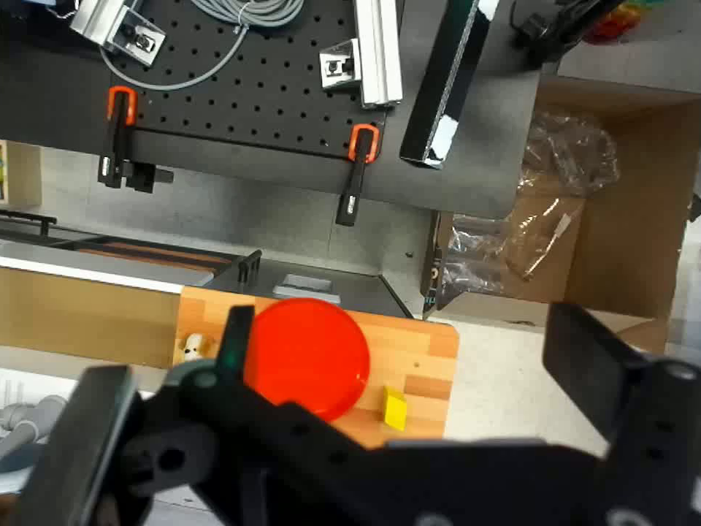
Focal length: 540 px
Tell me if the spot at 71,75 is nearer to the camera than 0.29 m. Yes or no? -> no
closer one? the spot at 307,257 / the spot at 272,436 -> It's the spot at 272,436.
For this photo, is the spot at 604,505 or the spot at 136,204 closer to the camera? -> The spot at 604,505 is nearer the lens.
